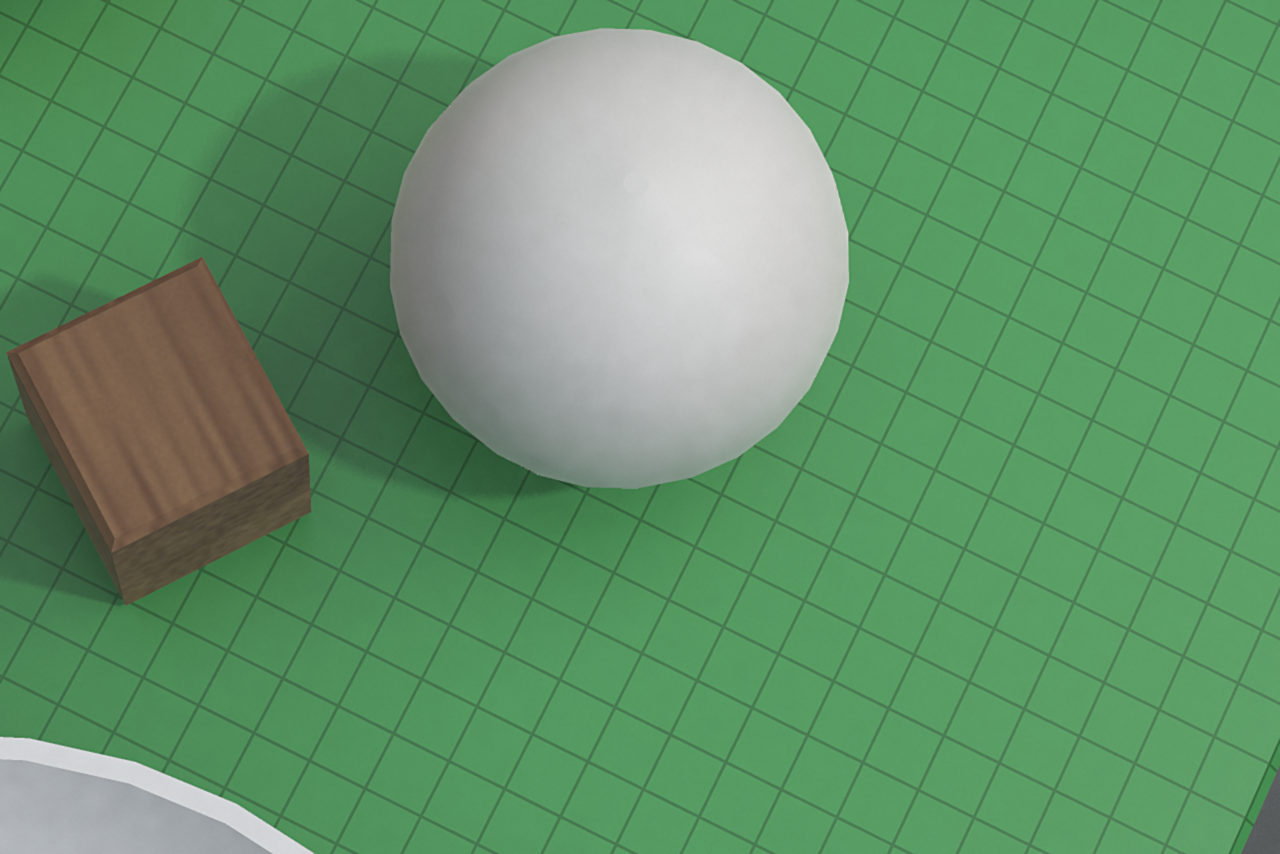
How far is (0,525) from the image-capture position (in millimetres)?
543

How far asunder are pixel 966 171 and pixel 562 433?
98 millimetres

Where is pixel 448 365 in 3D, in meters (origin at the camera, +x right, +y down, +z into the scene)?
(-0.027, -0.009, 0.509)

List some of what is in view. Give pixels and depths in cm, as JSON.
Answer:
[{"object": "ball", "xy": [618, 258], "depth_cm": 49.3}]

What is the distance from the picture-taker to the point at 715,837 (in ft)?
1.766

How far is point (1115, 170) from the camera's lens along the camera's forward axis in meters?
0.571

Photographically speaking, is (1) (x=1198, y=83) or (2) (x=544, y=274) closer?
(2) (x=544, y=274)

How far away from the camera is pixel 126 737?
53.6 cm

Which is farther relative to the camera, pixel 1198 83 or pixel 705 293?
pixel 1198 83

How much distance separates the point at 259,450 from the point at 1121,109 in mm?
154

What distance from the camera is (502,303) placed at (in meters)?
0.497

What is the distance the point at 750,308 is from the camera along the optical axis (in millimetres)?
499

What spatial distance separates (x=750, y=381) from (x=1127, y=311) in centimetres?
8.6

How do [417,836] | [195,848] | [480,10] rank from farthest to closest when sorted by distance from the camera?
[480,10] > [417,836] > [195,848]

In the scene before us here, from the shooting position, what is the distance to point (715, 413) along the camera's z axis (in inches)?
19.91

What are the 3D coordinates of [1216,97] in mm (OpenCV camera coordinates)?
(92, -52, 576)

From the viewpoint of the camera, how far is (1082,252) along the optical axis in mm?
567

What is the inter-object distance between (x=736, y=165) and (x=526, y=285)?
0.034 m
